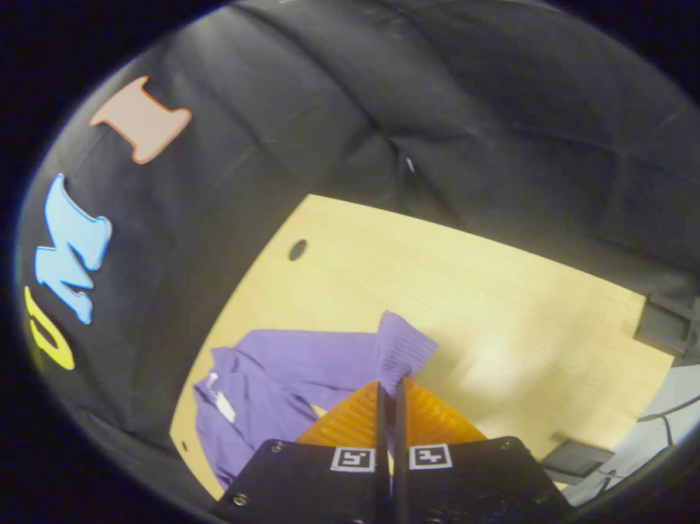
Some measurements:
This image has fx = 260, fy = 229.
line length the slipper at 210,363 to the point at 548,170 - not in view
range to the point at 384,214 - 411 mm
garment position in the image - 256,377
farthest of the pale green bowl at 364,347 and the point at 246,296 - not visible
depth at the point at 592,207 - 300 mm
